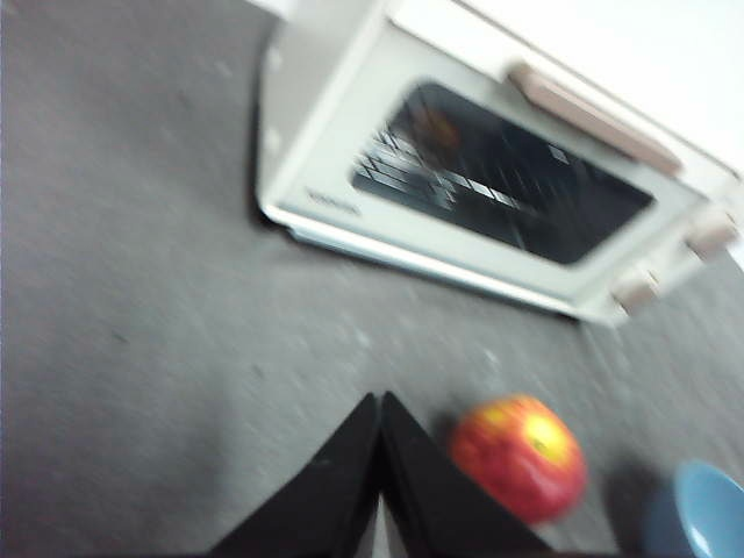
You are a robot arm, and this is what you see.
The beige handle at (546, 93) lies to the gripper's right.
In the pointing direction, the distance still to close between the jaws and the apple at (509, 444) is fourteen centimetres.
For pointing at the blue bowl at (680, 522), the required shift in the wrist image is down.
